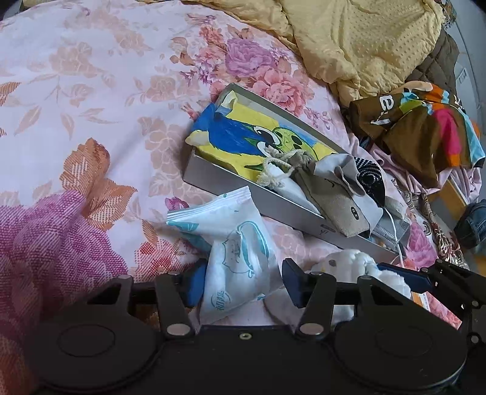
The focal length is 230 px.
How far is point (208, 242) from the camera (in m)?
0.14
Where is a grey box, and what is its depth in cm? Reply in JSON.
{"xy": [287, 214], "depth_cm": 23.9}
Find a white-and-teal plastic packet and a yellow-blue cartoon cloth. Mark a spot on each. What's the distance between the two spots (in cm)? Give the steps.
White-and-teal plastic packet: at (237, 252), depth ~ 13.7 cm
Yellow-blue cartoon cloth: at (243, 134), depth ~ 33.4 cm
Difference in the image plane ~ 14.1 cm
Depth difference = 33.4 - 13.7 = 19.7 cm
Total distance = sqrt(difference in the image plane**2 + depth difference**2) = sqrt(14.1**2 + 19.7**2) = 24.2 cm
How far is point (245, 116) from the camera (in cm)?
37.4
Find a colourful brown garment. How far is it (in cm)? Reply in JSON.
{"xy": [425, 128], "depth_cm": 44.6}
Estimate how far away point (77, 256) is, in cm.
10.3
